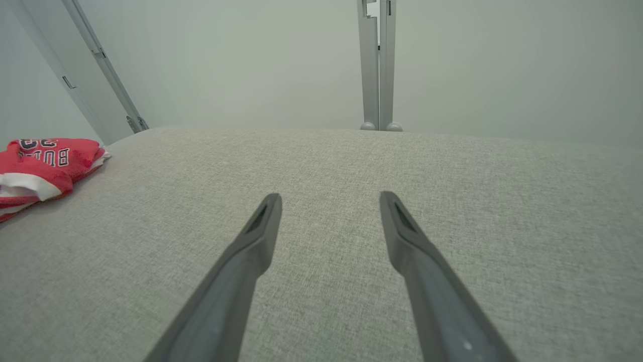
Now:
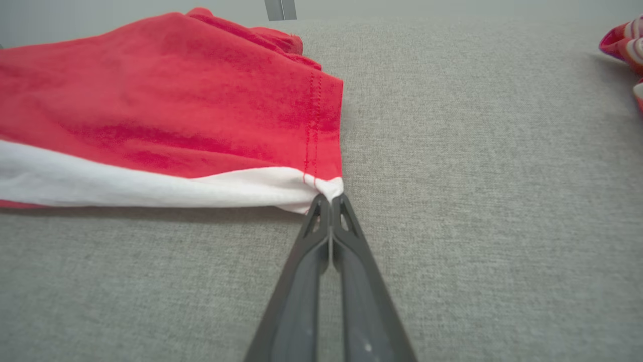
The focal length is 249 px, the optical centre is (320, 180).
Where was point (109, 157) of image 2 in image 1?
out of view
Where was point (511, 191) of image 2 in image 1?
out of view
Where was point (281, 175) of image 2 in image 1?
out of view
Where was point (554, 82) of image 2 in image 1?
out of view
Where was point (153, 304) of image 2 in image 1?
out of view
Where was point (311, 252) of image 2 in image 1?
moved
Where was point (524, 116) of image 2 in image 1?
out of view
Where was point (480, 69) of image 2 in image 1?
out of view
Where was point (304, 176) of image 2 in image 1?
out of view
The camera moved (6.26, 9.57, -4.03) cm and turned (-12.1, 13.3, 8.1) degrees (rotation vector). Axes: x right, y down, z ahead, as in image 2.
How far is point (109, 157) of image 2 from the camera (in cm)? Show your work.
Match in image 1: out of view, so can't triangulate
Depth ≈ 13.8 cm
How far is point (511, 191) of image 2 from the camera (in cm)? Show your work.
Match in image 1: out of view, so can't triangulate
Depth ≈ 12.3 cm
